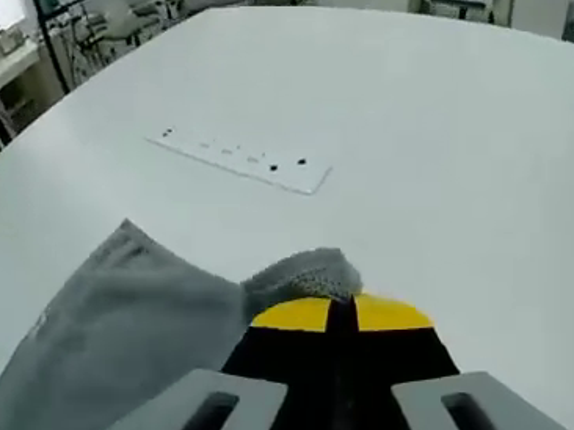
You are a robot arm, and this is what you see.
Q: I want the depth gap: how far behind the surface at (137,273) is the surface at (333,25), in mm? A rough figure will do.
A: 344 millimetres
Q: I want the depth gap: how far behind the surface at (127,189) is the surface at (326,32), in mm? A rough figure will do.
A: 235 millimetres
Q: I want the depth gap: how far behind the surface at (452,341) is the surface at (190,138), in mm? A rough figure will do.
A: 230 millimetres
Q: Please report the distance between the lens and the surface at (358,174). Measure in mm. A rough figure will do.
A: 350 millimetres
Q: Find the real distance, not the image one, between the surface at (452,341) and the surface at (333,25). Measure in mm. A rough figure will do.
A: 687 millimetres
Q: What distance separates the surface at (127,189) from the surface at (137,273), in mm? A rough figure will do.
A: 137 millimetres
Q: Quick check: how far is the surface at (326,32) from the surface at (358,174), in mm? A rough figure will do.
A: 453 millimetres
